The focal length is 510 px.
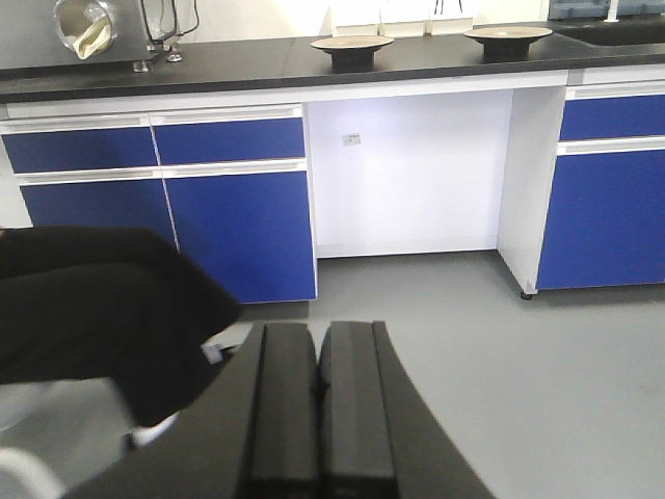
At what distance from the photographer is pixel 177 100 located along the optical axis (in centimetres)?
130.3

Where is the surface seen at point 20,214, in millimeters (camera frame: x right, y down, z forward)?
(-1011, -42, 1749)

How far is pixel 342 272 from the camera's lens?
6.143 feet

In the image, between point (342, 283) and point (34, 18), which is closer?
point (34, 18)

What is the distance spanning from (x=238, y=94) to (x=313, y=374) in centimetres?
126.3

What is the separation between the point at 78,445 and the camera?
122.2 centimetres

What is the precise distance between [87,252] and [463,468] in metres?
1.029

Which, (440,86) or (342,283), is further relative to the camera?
(342,283)

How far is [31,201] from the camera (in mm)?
1435

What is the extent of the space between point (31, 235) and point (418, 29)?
132.6cm

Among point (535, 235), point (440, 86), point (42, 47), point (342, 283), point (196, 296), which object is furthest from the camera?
point (342, 283)

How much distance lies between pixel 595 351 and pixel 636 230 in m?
0.365

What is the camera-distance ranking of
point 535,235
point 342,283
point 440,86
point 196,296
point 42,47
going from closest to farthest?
point 196,296, point 440,86, point 42,47, point 535,235, point 342,283

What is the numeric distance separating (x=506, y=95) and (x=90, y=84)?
4.037 feet

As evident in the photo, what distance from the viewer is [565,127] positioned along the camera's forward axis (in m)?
1.337

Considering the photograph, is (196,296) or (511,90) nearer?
(196,296)

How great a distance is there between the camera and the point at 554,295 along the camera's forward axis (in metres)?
1.663

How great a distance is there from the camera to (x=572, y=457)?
1.133 metres

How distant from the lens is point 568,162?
4.528 ft

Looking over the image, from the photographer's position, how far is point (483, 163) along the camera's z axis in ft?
5.785

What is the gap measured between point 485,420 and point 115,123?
1.185 meters

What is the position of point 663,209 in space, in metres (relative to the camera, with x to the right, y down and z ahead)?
(0.957, -0.049, 1.438)

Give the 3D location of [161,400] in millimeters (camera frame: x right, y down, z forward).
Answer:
(-285, 314, 933)
